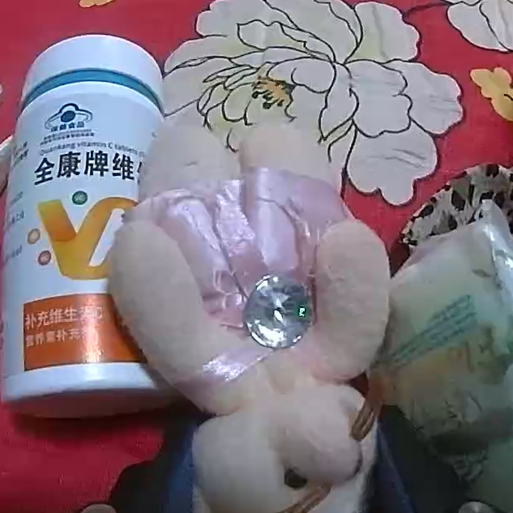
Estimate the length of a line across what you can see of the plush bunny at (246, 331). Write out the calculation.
Actual size ≈ 5.3 cm
Opposite edges: (148, 362), (387, 288)
Apparent size = √((387 − 148)² + (362 − 288)²) = 250 px
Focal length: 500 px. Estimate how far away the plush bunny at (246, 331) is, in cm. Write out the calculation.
Depth = focal length × actual size ÷ apparent size = 500 × 5.3 ÷ 250 = 10.6 cm
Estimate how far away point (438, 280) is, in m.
0.098
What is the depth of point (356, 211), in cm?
14.0
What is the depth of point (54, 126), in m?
0.115
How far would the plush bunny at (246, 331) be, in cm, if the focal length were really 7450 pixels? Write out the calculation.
Depth = focal length × actual size ÷ apparent size = 7450 × 5.3 ÷ 250 = 157.9 cm
